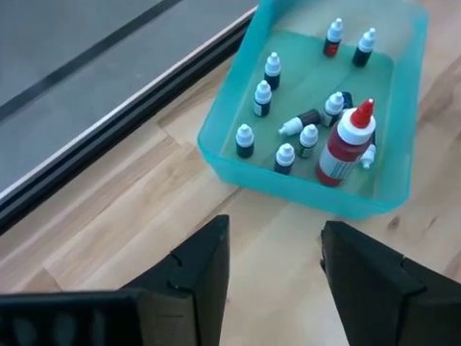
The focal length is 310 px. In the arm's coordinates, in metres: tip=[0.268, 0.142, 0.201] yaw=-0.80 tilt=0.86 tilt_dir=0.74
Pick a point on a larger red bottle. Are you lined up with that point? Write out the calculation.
Larger red bottle: pixel (348, 144)
Spot straight below the gripper: (256, 303)
Gap right in the image ≈ 0.073 m
Gap up in the image ≈ 0.111 m
Image right, in the arm's axes = (cos(yaw), sin(yaw)) = (cos(-0.80), sin(-0.80)) = (0.697, -0.717)
Image up, in the arm's axes = (-sin(yaw), cos(yaw)) = (0.717, 0.697)
Move = gap right × image right + gap up × image up = 0.073 × (0.697, -0.717) + 0.111 × (0.717, 0.697) = (0.130, 0.025) m
New position = tip + move = (0.268, 0.142) + (0.130, 0.025) = (0.398, 0.167) m
Distance to move = √(0.130² + 0.025²) = 0.132 m
Lined up (within 0.02 m)? 0.132 ≥ 0.02, so no
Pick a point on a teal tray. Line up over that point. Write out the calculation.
Teal tray: pixel (290, 23)
Spot straight below the gripper: (256, 303)
Gap right in the image ≈ 0.049 m
Gap up in the image ≈ 0.347 m
Image right, in the arm's axes = (cos(yaw), sin(yaw)) = (cos(-0.80), sin(-0.80)) = (0.697, -0.717)
Image up, in the arm's axes = (-sin(yaw), cos(yaw)) = (0.717, 0.697)
Move = gap right × image right + gap up × image up = 0.049 × (0.697, -0.717) + 0.347 × (0.717, 0.697) = (0.283, 0.207) m
New position = tip + move = (0.268, 0.142) + (0.283, 0.207) = (0.551, 0.349) m
Distance to move = √(0.283² + 0.207²) = 0.351 m
Lined up to begin with (within 0.02 m)? 0.351 ≥ 0.02, so no
